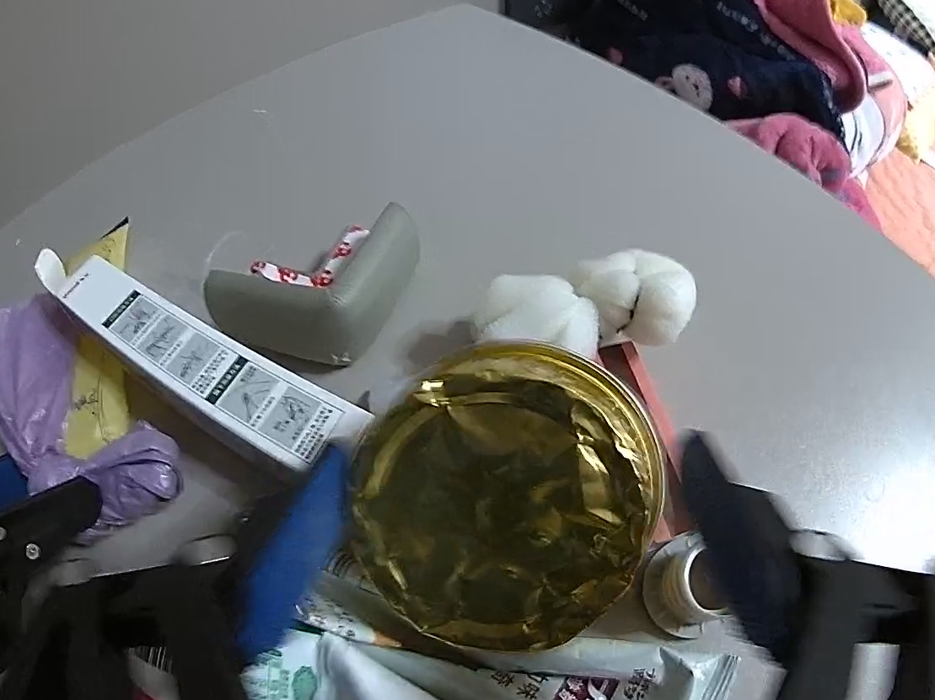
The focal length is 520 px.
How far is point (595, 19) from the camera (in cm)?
44.5
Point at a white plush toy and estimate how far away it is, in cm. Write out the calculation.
Location: (631, 293)
Edge pixels: (476, 328), (695, 288)
Size in the image = sqrt((695 - 476)^2 + (328 - 288)^2) = 223 px
Actual size ≈ 7.0 cm
Depth = focal length * actual size / size in the image = 520 * 7.0 / 223 = 16.3 cm
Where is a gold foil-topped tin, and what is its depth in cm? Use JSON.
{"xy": [510, 490], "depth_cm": 10.3}
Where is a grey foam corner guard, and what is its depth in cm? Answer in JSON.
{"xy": [332, 323], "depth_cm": 15.9}
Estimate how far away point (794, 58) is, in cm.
35.8
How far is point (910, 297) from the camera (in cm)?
20.8
